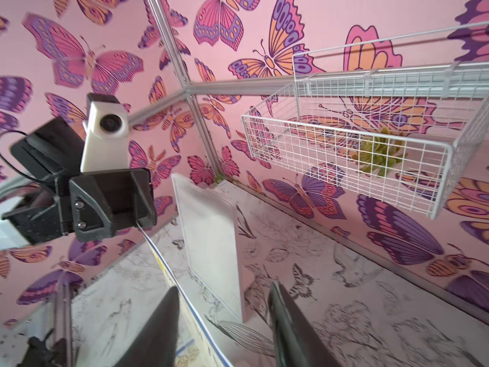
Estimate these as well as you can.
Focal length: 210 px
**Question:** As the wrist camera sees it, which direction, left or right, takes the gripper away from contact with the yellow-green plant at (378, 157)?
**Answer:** left

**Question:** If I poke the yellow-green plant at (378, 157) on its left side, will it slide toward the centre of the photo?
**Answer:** no

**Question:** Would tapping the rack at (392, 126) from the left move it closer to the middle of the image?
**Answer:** no

